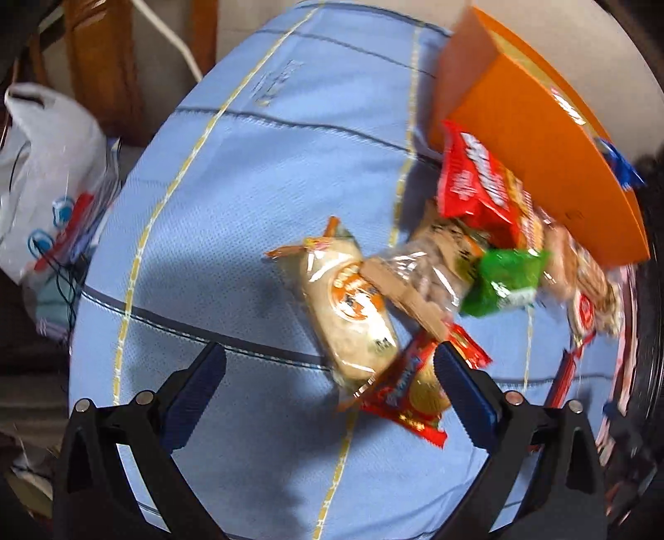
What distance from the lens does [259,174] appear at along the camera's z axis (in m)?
0.142

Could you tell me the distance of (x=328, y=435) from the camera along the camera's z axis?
0.117 meters

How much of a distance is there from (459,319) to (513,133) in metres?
0.153

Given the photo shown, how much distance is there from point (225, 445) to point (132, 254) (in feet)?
0.393

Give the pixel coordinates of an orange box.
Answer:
(538, 137)

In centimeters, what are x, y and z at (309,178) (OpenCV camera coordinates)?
(-1.2, -5.8, 14.8)

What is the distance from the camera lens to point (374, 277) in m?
0.121

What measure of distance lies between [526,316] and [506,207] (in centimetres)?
9.5

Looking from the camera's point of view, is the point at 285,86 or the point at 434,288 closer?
the point at 434,288

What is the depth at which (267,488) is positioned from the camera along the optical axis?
4.05 inches

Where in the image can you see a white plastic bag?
[45,166]

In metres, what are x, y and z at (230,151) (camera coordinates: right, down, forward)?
(-0.064, -0.079, 0.143)

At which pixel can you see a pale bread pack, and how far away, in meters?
[353,306], 0.120 meters

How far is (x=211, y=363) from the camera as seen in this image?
8.4 centimetres

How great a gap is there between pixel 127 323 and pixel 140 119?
1.365ft

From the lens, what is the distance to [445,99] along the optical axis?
0.169m

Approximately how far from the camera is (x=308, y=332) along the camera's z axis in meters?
0.128

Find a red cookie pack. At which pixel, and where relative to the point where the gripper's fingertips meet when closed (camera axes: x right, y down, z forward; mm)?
(414, 398), offset (46, 33, -9)

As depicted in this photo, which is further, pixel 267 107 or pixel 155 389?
pixel 267 107

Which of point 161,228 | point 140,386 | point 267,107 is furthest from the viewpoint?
point 267,107

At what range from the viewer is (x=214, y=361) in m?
0.087
